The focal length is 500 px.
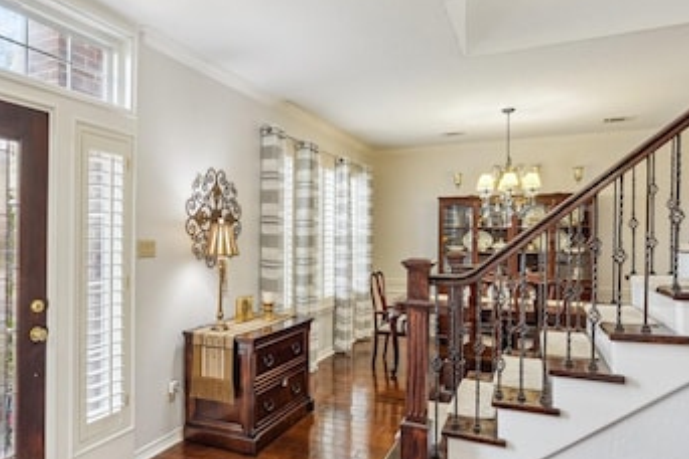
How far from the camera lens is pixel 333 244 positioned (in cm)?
625

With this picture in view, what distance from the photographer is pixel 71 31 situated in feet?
8.49

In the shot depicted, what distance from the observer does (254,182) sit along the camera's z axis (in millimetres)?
4530

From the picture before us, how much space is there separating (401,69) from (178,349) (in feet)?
9.07

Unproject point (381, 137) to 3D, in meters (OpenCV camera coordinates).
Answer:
(0.43, -1.28, 7.07)

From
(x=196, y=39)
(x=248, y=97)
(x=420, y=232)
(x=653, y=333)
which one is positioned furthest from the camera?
(x=420, y=232)

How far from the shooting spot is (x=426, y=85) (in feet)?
15.2

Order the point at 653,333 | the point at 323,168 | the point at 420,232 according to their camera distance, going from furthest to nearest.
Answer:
the point at 420,232, the point at 323,168, the point at 653,333

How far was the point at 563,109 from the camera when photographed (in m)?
5.86

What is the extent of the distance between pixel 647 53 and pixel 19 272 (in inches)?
178

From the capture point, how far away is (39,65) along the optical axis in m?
2.42

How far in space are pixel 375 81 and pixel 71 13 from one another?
2591mm

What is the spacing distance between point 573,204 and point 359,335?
15.1 feet

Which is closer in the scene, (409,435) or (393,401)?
(409,435)

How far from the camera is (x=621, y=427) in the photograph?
8.88ft

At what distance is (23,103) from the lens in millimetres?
2205

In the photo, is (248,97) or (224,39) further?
(248,97)

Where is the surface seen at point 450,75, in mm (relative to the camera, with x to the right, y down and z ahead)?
(825, -1297, 4369)

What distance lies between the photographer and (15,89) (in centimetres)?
216

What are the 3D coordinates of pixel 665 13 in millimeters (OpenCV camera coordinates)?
(2001, -1408, 3617)

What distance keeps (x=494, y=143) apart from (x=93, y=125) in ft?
20.0

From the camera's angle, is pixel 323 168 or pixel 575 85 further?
pixel 323 168

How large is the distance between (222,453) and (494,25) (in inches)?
139
